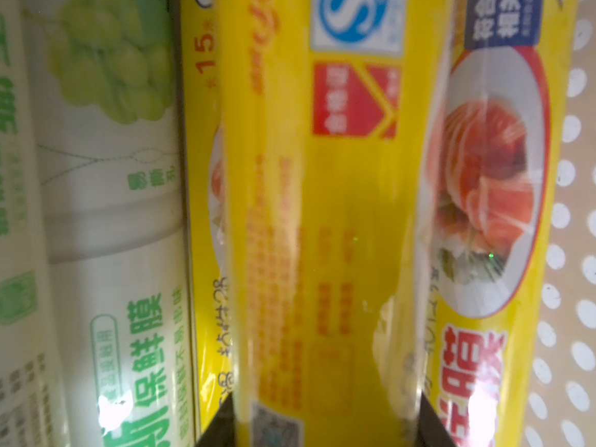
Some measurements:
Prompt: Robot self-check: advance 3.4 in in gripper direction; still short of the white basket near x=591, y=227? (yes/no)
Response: No

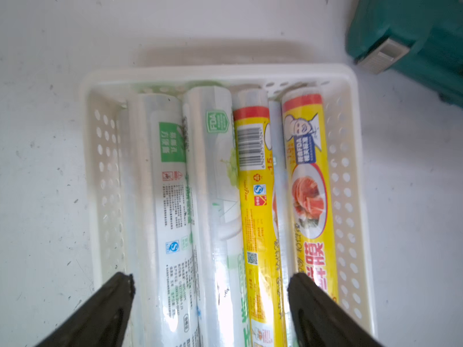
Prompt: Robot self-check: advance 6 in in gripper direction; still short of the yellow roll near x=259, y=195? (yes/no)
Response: No

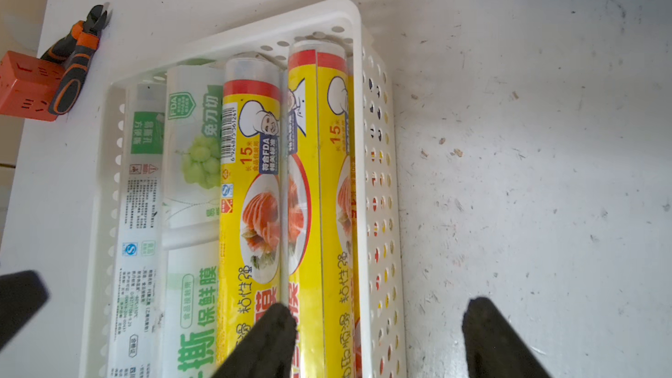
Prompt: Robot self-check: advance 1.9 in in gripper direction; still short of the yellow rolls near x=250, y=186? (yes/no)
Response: Yes

